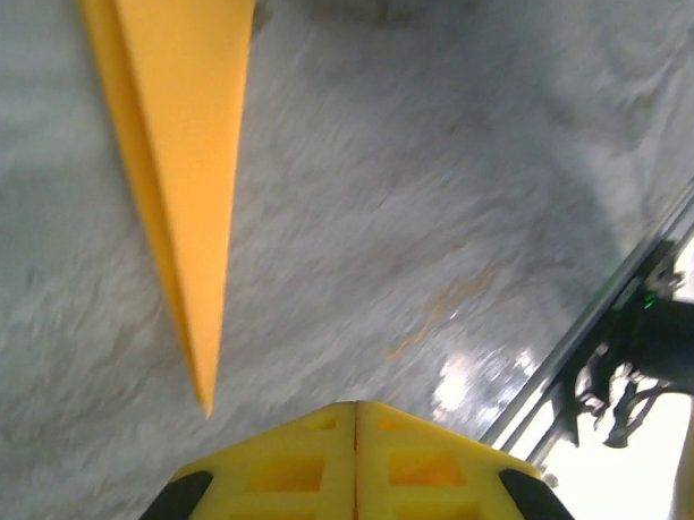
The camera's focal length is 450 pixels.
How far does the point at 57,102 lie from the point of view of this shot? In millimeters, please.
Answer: 88 millimeters
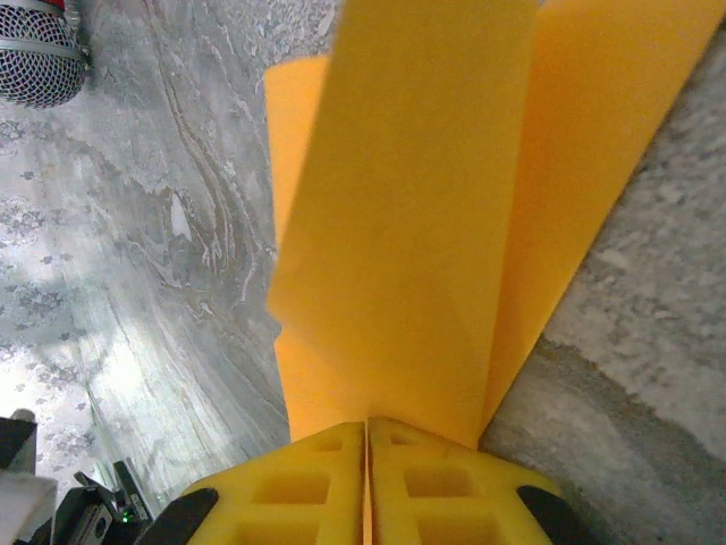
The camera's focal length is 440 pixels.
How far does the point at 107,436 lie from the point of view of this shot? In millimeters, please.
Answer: 582 millimeters
